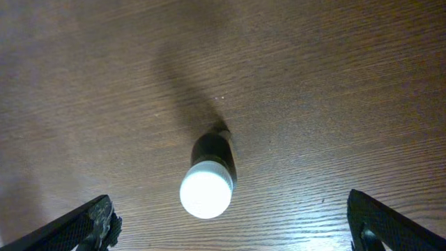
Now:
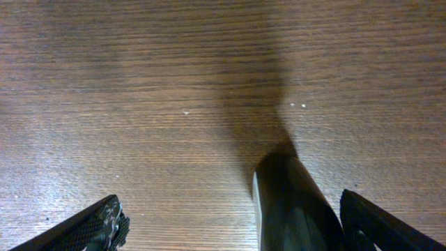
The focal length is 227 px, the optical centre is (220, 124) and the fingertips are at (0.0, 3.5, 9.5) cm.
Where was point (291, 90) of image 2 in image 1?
[213, 90]
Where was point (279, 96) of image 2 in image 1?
[207, 95]
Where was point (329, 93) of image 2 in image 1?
[236, 87]
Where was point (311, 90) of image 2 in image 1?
[225, 87]
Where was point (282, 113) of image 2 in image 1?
[212, 104]
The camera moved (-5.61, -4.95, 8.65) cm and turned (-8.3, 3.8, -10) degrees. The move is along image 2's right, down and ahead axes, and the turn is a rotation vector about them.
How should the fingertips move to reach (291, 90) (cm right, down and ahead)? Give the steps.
In image 1: (213, 90)
Lens distortion: small
Without the rotation = (213, 90) rotated by (8.3, -3.8, 10) degrees = (207, 53)
Shift in x = 207 - 291 = -84 px
Pixels from centre = 207 - 220 = -13 px
Depth = (focal length * move right - pixels from centre * move ahead) / shift = (227 * (-5.61) - (-13) * 8.65) / (-84) = (-1273.47 - (-112.45)) / (-84) = -1161.02 / (-84) = 13.8 cm
Right of the camera = (x - centre x) * depth / focal length = (291 - 220) * 13.8 / 227 = 4.3 cm
Down from the camera = (y - centre y) * depth / focal length = (90 - 124) * 13.8 / 227 = -2.1 cm
Offset = (right, down, depth) - fingertips = (4.3, -2.1, 13.8) - (0.0, 3.5, 9.5) = (4.3, -5.6, 4.3) cm
Between the fingers? no
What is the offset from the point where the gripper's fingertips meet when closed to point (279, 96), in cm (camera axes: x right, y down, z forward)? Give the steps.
In image 1: (207, 95)
Lens distortion: small
Without the rotation = (207, 95) rotated by (8.3, -3.8, 10) degrees = (200, 57)
Shift in x = 200 - 279 = -79 px
Pixels from centre = 200 - 220 = -20 px
Depth = (focal length * move right - pixels from centre * move ahead) / shift = (227 * (-5.61) - (-20) * 8.65) / (-79) = (-1273.47 - (-173)) / (-79) = -1100.47 / (-79) = 13.9 cm
Right of the camera = (x - centre x) * depth / focal length = (279 - 220) * 13.9 / 227 = 3.6 cm
Down from the camera = (y - centre y) * depth / focal length = (96 - 124) * 13.9 / 227 = -1.7 cm
Offset = (right, down, depth) - fingertips = (3.6, -1.7, 13.9) - (0.0, 3.5, 9.5) = (3.6, -5.2, 4.4) cm
Between the fingers? no
